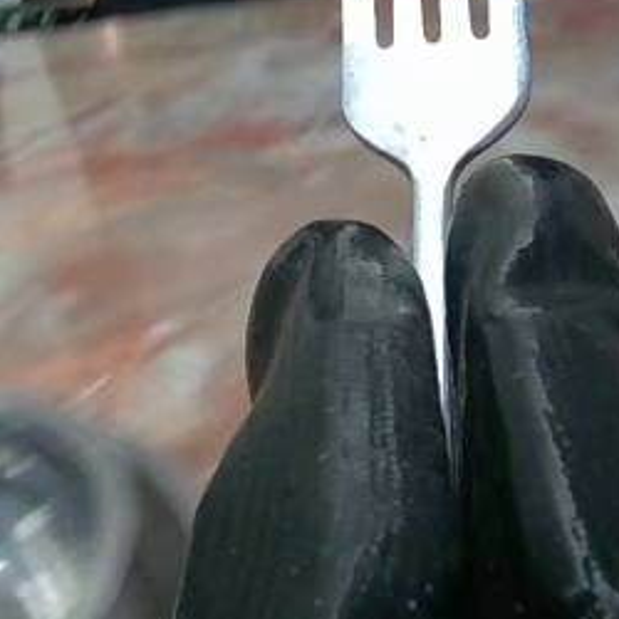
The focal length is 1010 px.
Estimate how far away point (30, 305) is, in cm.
42.6
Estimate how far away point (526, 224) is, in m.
0.090
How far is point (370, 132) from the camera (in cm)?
11.6
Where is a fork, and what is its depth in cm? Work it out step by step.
Pixel: (429, 102)
Opposite edges: (345, 115), (521, 112)
Size in the image = sqrt((521 - 345)**2 + (115 - 112)**2) = 176 px
True size ~ 2.1 cm
Depth = focal length * true size / size in the image = 1010 * 2.1 / 176 = 12.1 cm
